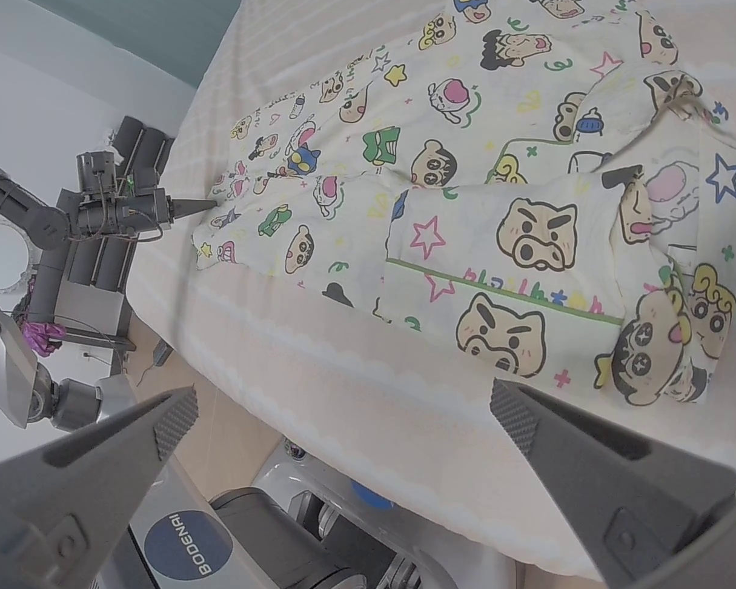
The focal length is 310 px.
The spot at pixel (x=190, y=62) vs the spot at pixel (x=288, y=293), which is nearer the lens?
The spot at pixel (x=288, y=293), by the look of it.
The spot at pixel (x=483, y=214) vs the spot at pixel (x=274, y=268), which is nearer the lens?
The spot at pixel (x=483, y=214), by the look of it.
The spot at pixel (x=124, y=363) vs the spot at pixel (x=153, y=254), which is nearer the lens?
The spot at pixel (x=153, y=254), by the look of it.
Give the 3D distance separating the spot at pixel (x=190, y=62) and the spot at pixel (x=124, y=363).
The distance is about 225.1 centimetres.
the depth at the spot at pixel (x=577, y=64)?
Its depth is about 17.2 centimetres.
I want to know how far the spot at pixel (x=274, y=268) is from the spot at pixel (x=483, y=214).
Straight line: 22.8 centimetres.
